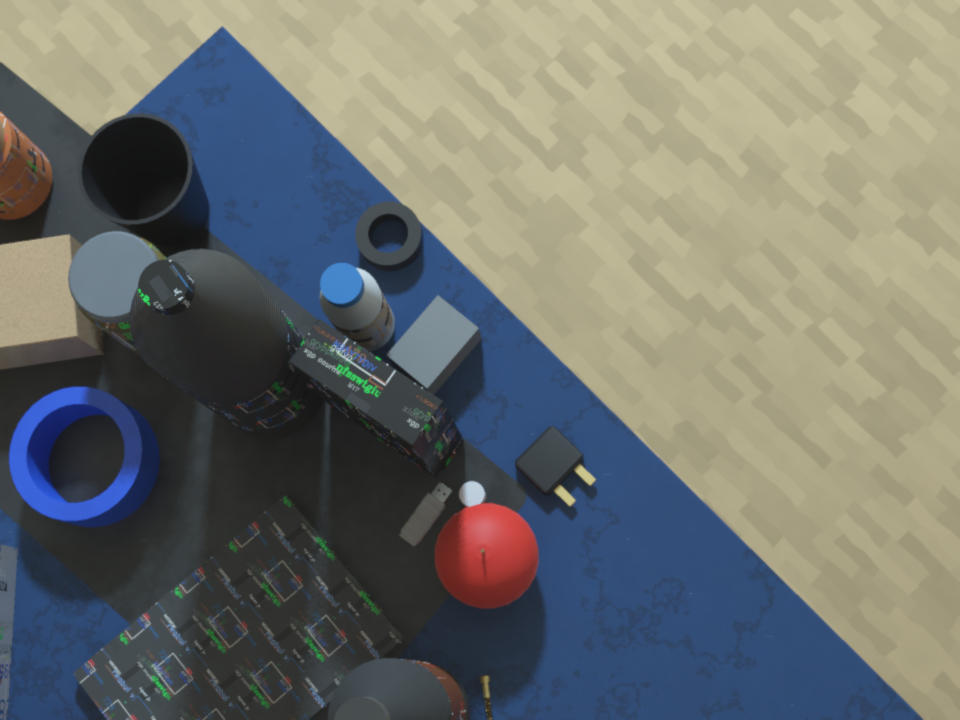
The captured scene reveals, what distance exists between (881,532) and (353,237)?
96.4 centimetres

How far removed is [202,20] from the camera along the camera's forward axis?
2.114 meters

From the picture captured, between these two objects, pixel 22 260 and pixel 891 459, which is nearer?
pixel 22 260

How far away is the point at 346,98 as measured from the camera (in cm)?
207.5

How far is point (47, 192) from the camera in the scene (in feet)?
4.064

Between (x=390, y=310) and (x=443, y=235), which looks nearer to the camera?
(x=390, y=310)

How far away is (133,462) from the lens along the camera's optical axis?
3.761 ft

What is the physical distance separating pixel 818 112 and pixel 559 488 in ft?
3.411

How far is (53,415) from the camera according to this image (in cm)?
116.8

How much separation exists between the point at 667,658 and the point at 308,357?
0.357 metres

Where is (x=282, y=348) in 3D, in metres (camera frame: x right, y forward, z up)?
(-0.134, 1.031, 0.008)

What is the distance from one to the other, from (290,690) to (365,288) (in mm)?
306

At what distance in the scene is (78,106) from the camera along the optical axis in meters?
2.101

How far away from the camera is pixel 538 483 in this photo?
1156 millimetres

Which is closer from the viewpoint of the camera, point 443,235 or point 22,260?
point 22,260

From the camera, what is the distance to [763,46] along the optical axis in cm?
204.7

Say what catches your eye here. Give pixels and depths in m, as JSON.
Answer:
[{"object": "charger", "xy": [552, 463], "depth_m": 1.158}, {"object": "plug", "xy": [425, 515], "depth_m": 1.163}]

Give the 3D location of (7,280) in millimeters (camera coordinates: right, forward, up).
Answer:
(-362, 1166, 61)
